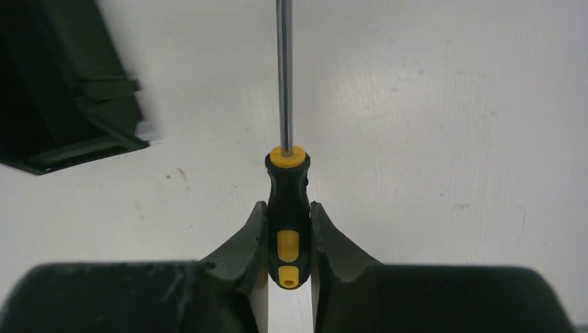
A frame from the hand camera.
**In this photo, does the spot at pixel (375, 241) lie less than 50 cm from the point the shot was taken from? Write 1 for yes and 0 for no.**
1

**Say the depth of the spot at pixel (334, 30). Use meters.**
0.262

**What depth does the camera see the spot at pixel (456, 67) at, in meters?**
0.268

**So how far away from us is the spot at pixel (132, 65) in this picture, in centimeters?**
27.7

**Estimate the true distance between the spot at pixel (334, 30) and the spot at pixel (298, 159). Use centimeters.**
18.4

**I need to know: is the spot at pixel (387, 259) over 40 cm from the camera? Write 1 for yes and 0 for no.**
0

